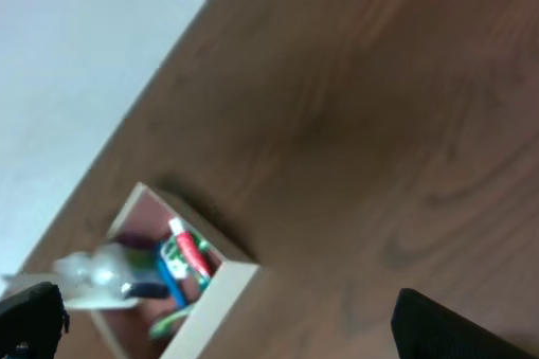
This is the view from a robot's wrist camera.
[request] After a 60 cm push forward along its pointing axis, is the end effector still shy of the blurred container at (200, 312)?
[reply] no
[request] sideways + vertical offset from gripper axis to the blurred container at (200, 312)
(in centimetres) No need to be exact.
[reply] In gripper coordinates, pointing the fingers straight at the blurred container at (200, 312) calls for a shift of 3 cm left and 23 cm down.
